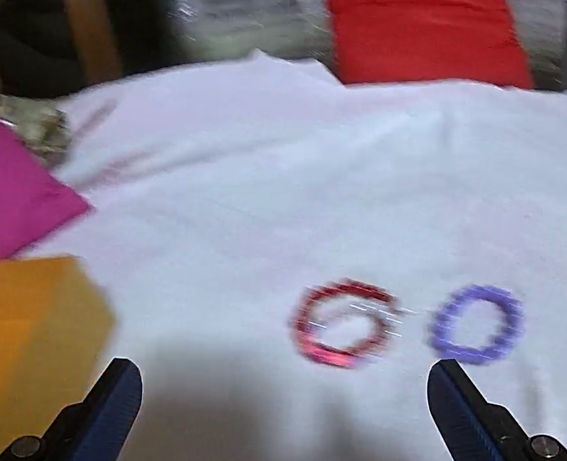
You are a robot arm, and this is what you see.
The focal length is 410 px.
Query: Estimate, in the real 3D scene, the distance from the spot at (162, 42) to the spot at (366, 456).
Result: roughly 1027 mm
Query: camera to the spot at (369, 79) distance pls
Result: roughly 689 mm
Query: how far between the spot at (18, 449) and the spot at (369, 79)
Result: roughly 736 mm
Query: Is the spot at (527, 383) set back farther from the camera than the spot at (162, 42)? Reply YES or NO.
Result: NO
Query: Could you tell me how far apart the spot at (255, 230) and the spot at (527, 383) really are?
Result: roughly 234 mm
Query: What's the depth to the spot at (189, 433)?
Result: roughly 190 mm
